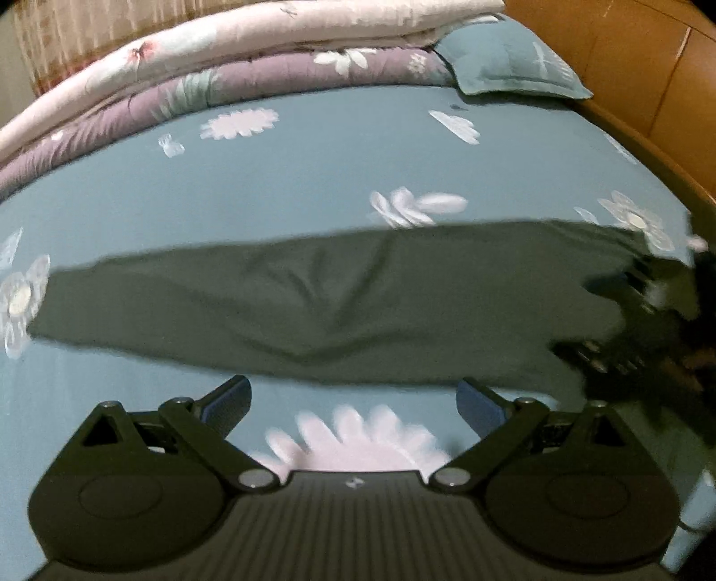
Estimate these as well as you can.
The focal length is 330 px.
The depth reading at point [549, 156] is 484 mm.
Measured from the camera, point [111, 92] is 463 mm away.
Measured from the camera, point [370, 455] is 212 mm away.
